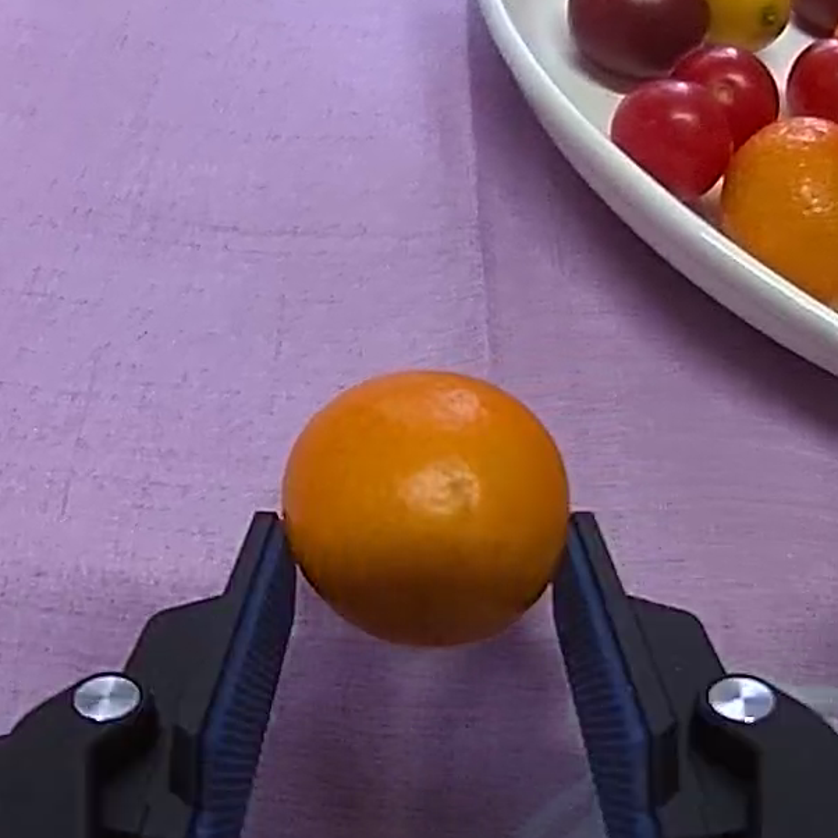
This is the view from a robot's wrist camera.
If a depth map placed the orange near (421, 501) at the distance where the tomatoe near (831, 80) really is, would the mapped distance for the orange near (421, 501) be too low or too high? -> Too high.
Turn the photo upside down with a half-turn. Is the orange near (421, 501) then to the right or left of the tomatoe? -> Right.
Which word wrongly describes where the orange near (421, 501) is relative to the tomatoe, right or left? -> Right.
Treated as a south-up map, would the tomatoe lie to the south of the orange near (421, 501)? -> Yes.
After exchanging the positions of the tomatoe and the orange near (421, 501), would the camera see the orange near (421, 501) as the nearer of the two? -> No.
